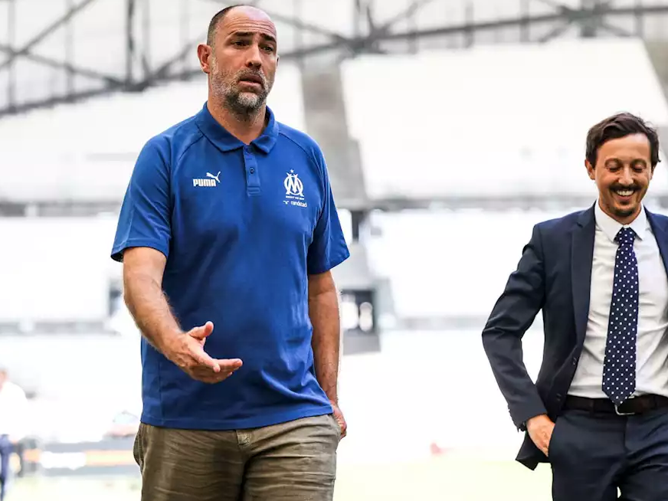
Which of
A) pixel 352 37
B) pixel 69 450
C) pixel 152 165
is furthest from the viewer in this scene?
pixel 352 37

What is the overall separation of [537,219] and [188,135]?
30.9 m

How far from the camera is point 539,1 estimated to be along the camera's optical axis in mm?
42116

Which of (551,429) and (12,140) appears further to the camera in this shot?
(12,140)

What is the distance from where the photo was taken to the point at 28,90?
3970 cm

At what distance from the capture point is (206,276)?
16.2 ft

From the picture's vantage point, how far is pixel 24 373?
3054 centimetres

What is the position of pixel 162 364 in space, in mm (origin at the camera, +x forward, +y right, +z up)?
(4997, -366, -243)

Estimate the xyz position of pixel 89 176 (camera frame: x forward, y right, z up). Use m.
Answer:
(35.76, -3.74, 1.13)

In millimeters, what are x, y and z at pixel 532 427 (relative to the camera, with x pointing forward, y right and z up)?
(6142, 523, -467)

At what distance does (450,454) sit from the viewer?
25493 millimetres

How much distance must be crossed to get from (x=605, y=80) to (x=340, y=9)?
5028 mm

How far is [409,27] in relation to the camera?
42100 millimetres

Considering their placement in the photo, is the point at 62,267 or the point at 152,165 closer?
the point at 152,165

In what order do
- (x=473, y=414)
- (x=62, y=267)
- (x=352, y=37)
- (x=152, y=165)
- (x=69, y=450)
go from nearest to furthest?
(x=152, y=165) < (x=69, y=450) < (x=473, y=414) < (x=62, y=267) < (x=352, y=37)

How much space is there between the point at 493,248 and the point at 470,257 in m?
0.38

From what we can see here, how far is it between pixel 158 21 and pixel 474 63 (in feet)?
18.4

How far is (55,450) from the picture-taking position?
23.9 metres

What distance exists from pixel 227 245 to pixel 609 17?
37941 millimetres

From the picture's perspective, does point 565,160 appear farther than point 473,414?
Yes

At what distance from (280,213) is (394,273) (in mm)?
29057

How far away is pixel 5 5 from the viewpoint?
128 ft

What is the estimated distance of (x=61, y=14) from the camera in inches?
1549
